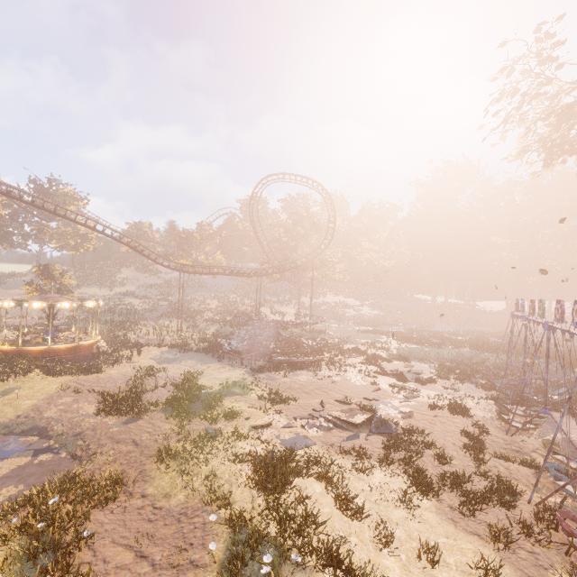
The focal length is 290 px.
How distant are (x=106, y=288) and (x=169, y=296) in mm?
12856

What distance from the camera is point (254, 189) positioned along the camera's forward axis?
42.8 meters

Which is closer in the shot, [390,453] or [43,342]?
[390,453]

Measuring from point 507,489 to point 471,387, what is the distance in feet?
47.8

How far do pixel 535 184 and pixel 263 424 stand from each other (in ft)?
262

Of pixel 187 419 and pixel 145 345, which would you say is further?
pixel 145 345

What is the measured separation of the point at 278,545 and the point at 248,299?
5781cm

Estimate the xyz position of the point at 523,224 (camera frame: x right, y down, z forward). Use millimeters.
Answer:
(56526, -15298, 69438)

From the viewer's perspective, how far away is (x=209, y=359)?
1103 inches

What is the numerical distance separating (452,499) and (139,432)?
13295mm

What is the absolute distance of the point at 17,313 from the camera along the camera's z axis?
1593 inches

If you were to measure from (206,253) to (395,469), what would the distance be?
56248 millimetres

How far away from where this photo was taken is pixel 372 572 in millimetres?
7367

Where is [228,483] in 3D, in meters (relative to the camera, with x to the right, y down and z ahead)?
(-2.01, 6.56, 9.70)

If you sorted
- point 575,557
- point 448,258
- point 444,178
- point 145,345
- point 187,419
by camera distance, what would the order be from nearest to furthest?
point 575,557, point 187,419, point 145,345, point 448,258, point 444,178

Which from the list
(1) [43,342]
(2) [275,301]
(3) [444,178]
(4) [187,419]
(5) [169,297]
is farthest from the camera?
(3) [444,178]

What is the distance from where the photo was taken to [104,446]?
12500mm

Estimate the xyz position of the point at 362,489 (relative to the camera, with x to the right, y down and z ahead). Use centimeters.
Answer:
(273, 740, 1060)

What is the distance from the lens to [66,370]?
21141mm

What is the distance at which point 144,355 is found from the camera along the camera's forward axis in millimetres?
28000

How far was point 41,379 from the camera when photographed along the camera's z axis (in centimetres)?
1966

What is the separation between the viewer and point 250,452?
12148 mm

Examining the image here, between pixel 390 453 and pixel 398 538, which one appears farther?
pixel 390 453
